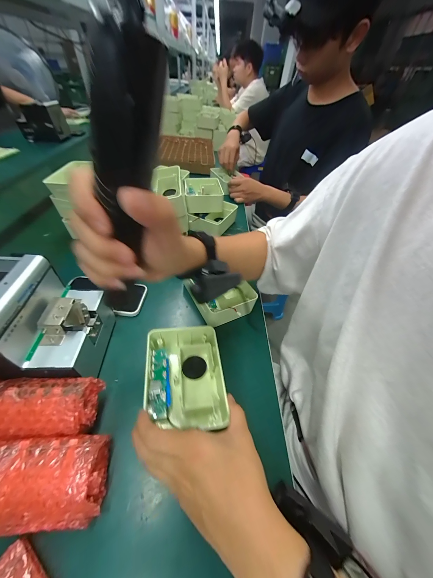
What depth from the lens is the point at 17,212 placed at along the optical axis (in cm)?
72.6

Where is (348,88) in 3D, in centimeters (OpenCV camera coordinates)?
(40.7, -61.8, 64.5)

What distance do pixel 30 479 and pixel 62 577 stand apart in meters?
0.10

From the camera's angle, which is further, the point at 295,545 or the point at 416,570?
the point at 416,570

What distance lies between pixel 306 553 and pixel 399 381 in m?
0.16

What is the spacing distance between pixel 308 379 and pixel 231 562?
0.752ft

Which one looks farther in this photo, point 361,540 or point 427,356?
point 361,540

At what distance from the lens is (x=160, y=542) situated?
0.705ft

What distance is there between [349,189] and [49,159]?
1.25 meters

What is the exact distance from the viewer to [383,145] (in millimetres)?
204

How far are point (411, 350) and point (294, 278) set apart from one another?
0.19 meters

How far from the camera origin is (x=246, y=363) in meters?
0.39

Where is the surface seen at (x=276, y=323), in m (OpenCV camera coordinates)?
(0.376, 0.215, 1.300)

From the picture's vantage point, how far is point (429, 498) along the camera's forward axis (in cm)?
17.8

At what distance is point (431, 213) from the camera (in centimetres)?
17.0

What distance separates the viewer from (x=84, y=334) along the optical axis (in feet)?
0.90

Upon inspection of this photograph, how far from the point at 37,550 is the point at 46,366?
169mm

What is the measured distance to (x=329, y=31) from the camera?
19.74 inches

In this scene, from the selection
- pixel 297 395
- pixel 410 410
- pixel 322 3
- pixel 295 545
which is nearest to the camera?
pixel 295 545

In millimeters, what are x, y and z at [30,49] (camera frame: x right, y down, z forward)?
(-1204, -1549, 1352)

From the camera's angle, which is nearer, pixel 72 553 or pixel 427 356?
pixel 427 356

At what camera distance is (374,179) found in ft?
0.68

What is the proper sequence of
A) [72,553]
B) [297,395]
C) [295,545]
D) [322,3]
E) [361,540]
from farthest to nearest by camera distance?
[322,3] > [297,395] > [361,540] > [72,553] > [295,545]
